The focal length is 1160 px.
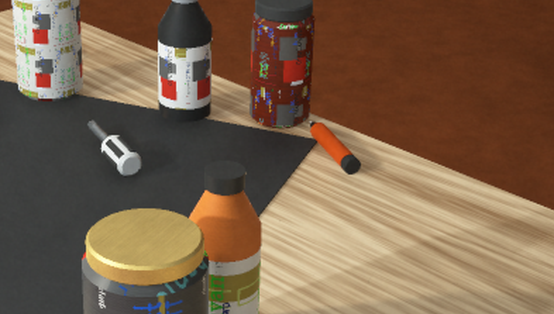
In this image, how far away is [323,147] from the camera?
1205mm

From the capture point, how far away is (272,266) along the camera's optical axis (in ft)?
3.305

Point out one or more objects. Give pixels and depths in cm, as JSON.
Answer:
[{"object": "jar", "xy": [47, 27], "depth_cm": 124.8}]

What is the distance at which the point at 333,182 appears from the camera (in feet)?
3.776

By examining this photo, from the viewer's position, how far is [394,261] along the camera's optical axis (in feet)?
3.359

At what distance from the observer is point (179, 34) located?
1212 mm

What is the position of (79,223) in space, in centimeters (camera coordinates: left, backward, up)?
(18.1, -105.6, -6.1)

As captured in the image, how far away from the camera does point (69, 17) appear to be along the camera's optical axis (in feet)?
4.128

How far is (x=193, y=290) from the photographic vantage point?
75.7 centimetres

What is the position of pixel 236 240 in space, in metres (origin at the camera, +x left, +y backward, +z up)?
(0.029, -0.837, -0.060)

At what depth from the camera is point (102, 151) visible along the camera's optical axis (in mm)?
1161
